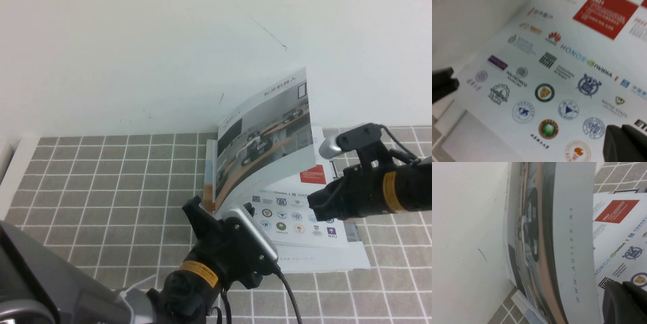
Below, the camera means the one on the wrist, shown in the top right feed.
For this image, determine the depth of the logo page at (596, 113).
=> 178 millimetres.
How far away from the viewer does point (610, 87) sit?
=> 185 millimetres.
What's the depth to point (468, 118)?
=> 203 millimetres.
